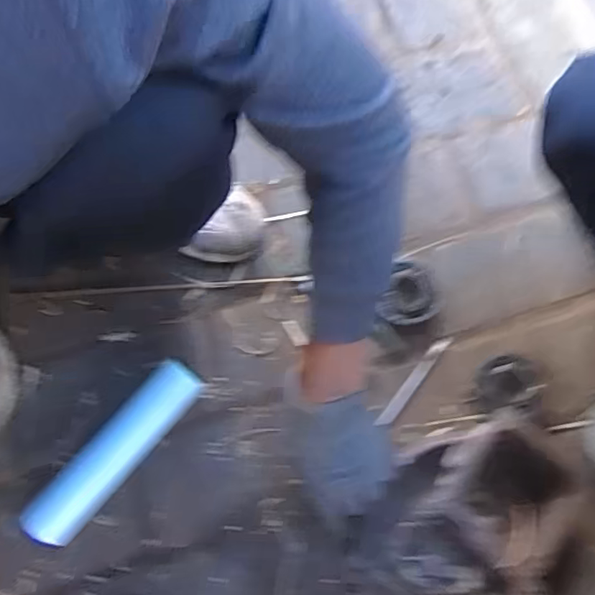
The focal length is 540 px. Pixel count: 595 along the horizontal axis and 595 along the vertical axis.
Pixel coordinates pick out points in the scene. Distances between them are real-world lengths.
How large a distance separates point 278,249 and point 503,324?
285 millimetres

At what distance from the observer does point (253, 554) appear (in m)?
0.592

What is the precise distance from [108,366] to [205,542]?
233mm

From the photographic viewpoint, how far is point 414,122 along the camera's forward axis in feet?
2.351

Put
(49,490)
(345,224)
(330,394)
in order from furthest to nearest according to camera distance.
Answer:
(49,490) → (330,394) → (345,224)

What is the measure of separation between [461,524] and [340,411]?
0.563 ft

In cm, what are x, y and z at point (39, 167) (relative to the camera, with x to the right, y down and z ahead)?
(-9.7, -4.9, 20.4)

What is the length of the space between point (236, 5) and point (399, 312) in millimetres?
457

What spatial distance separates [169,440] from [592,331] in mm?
512

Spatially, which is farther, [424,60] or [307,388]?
[424,60]

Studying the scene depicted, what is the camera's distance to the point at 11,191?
0.210 meters

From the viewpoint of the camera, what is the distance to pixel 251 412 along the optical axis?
2.060 feet

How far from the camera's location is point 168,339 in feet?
2.158

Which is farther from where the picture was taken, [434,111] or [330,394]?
[434,111]

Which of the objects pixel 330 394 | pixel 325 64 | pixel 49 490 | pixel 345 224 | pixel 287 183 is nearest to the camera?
pixel 325 64

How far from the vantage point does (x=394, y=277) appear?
64.9cm

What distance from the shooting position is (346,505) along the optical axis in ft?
1.684

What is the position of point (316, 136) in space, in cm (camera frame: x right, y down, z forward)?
(1.2, -10.2, 34.6)

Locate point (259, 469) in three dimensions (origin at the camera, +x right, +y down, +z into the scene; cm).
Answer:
(-4.2, 19.3, 61.1)

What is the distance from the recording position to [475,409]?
0.616 m

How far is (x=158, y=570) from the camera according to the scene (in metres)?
0.592

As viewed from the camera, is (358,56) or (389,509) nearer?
(358,56)

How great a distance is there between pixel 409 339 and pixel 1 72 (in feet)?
1.752
